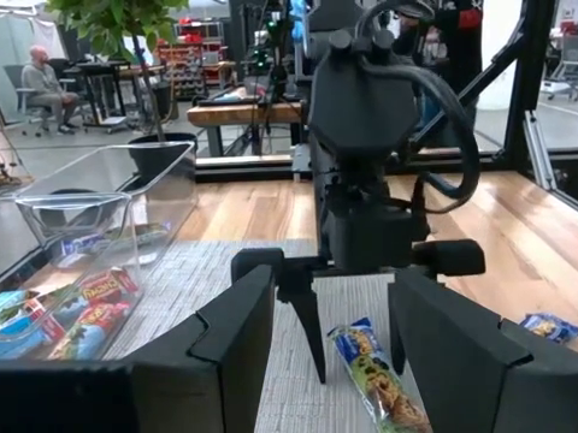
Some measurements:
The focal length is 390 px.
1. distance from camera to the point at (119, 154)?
~689 mm
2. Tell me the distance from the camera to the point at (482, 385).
~64 mm
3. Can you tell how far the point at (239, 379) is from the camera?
~68 mm
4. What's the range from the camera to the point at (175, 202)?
~582 mm
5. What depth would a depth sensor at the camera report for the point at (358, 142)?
~228 mm
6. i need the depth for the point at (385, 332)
~345 mm
